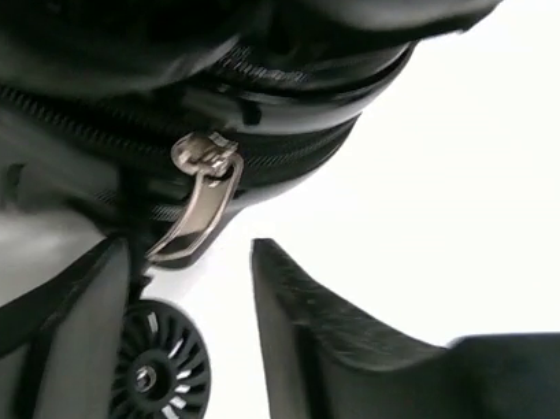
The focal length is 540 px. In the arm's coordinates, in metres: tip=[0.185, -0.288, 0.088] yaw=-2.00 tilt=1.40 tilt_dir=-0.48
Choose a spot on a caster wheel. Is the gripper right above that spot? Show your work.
Caster wheel: at (163, 370)
Spot straight below the gripper: (138, 308)
Gap right in the image: about 0.011 m
Gap up in the image: about -0.021 m
Image right, in the arm's axes = (cos(yaw), sin(yaw)) = (cos(-2.00), sin(-2.00)) = (-0.416, -0.909)
Image up, in the arm's axes = (-sin(yaw), cos(yaw)) = (0.909, -0.416)
Move = gap right * image right + gap up * image up = 0.011 * (-0.416, -0.909) + (-0.021) * (0.909, -0.416) = (-0.024, -0.001) m
Target = tip + move = (0.185, -0.288) + (-0.024, -0.001) = (0.161, -0.289) m
Distance to move = sqrt((-0.024)^2 + (-0.001)^2) = 0.024 m
Lined up (within 0.02 m)? 0.024 >= 0.02, so no
